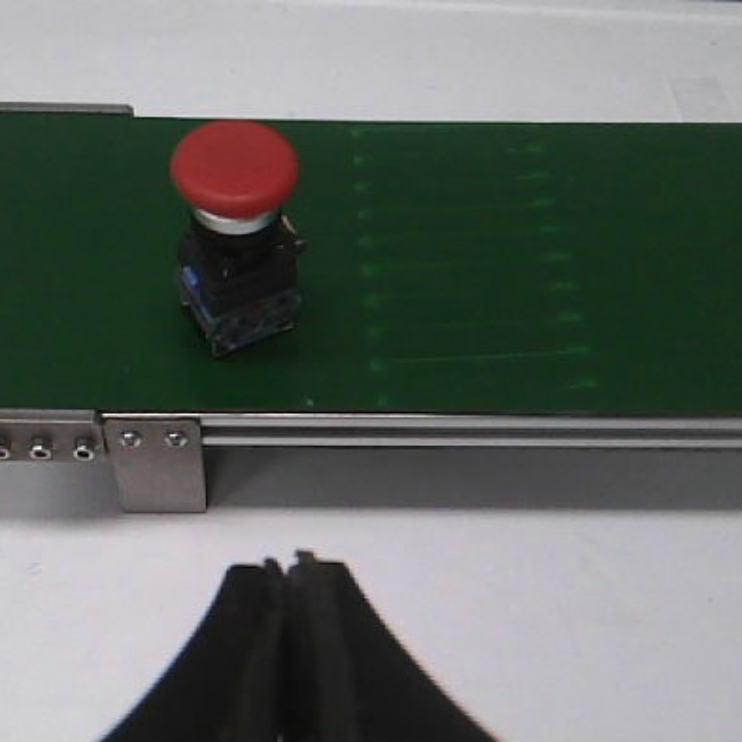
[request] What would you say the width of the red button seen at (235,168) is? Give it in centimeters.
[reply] Approx. 3.9 cm
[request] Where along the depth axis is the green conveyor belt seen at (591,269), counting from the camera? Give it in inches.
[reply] Approx. 14.0 in
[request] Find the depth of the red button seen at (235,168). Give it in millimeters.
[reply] Approx. 283 mm
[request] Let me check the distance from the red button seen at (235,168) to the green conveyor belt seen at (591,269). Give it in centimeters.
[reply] Approx. 15.3 cm
